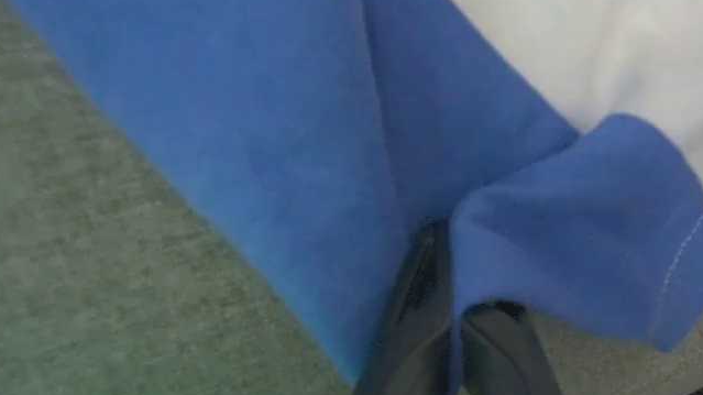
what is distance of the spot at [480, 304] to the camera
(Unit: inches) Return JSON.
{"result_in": 3.3}
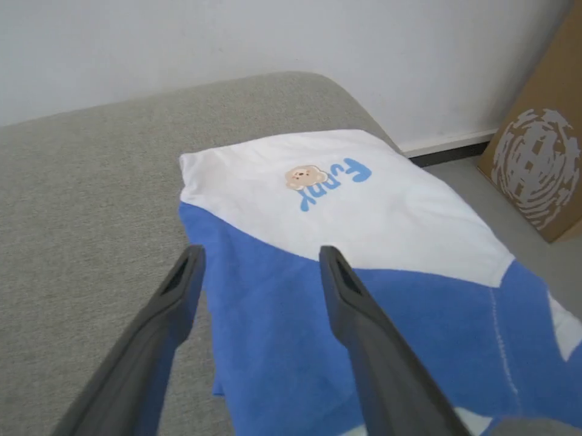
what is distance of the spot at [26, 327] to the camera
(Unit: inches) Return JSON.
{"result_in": 5.7}
